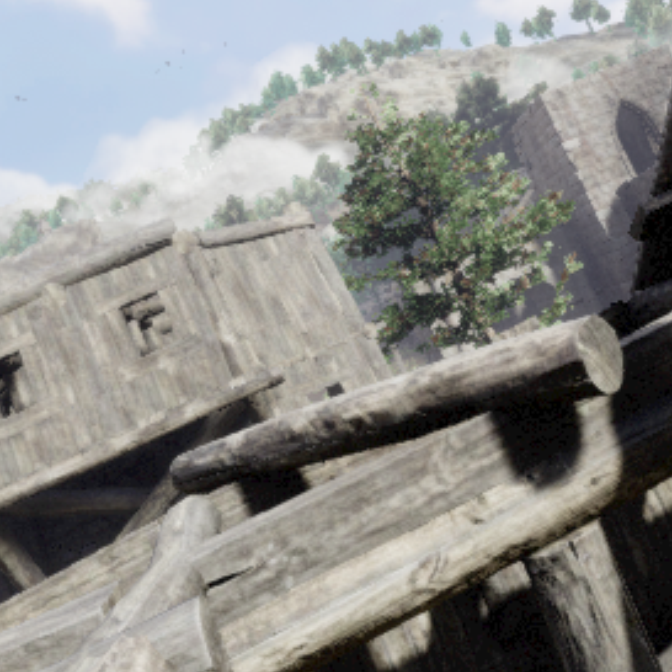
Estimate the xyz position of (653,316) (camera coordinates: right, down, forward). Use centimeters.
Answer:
(302, -22, 731)

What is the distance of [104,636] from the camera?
3.29 meters

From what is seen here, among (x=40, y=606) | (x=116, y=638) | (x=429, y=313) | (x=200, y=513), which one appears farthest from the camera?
(x=429, y=313)

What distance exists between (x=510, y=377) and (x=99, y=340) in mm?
9970

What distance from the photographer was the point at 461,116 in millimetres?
65408

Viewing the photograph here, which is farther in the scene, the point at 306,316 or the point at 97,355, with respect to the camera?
the point at 306,316

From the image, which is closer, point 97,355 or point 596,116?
point 97,355

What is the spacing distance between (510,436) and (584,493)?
1.79ft

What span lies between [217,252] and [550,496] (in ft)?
39.5

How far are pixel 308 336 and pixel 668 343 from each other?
11145 millimetres

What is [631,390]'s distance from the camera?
4.94m

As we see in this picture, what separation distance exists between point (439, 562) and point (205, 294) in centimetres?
941

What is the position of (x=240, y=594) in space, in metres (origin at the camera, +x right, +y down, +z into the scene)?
(-0.51, 1.38, 4.64)

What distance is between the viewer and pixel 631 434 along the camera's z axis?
4883mm

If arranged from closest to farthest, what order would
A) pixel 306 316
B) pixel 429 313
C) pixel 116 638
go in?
1. pixel 116 638
2. pixel 306 316
3. pixel 429 313

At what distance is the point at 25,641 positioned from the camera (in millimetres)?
4408

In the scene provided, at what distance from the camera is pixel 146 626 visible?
3.09 meters

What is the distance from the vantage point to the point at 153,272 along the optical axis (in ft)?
44.4

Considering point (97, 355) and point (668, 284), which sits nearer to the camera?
point (668, 284)

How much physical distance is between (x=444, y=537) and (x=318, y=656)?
93 cm

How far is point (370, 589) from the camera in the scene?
4.64 meters

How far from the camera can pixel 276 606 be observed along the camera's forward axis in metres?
4.63

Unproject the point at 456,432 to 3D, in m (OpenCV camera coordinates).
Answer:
(0.74, 0.55, 4.84)
